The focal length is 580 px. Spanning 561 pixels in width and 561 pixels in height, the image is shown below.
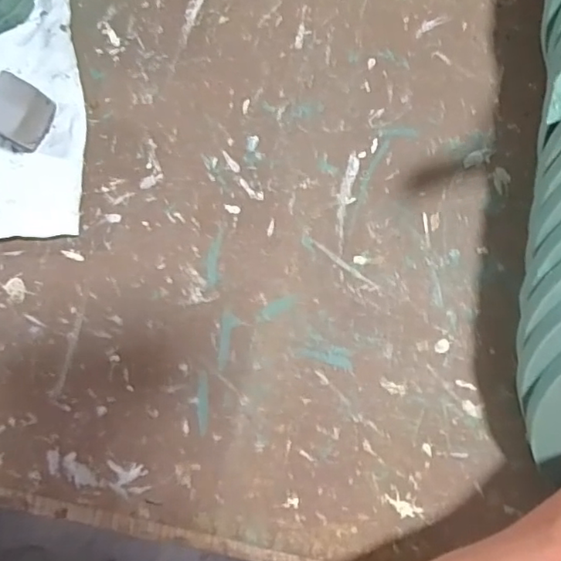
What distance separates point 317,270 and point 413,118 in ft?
0.371

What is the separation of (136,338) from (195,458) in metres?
0.078

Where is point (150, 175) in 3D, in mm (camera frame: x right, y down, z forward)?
(-80, -65, 359)

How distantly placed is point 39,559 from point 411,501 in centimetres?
114.5

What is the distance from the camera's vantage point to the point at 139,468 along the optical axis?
34.5cm

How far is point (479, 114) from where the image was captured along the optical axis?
35.3 centimetres

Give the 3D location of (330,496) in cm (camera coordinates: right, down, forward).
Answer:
(2.9, 12.2, 33.8)

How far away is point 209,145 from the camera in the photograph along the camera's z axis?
359 mm

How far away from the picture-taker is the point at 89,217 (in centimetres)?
35.7

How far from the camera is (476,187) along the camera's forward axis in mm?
349

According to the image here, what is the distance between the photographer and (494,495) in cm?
33.3

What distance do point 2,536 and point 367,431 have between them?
114.7 centimetres

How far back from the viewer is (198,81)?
1.194 ft

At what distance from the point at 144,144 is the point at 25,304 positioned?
120 mm

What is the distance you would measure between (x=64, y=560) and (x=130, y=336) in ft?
3.652

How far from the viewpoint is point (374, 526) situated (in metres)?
0.334

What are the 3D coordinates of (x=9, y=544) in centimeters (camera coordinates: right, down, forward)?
(-53.6, 52.1, 122.1)

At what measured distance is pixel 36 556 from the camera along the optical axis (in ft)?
4.052
